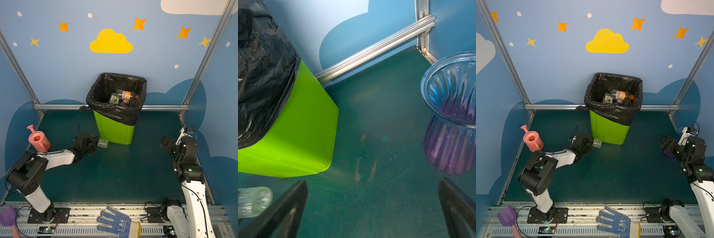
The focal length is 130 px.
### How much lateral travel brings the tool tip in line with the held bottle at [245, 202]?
31.5 centimeters left.

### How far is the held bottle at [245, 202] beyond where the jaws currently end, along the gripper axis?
14.8 centimeters.

